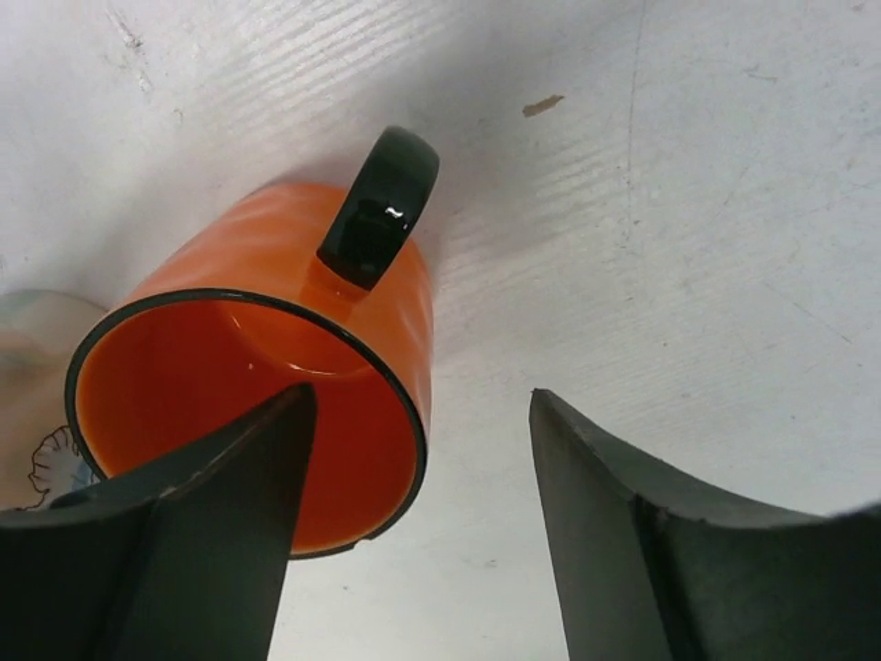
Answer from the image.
| width across the handle | 0.6 in. |
| longest extent of the handle | 1.4 in. |
| point-to-point distance the orange ribbed ceramic mug seen at 304,285–the handle seen at 383,205 | 0.9 in. |
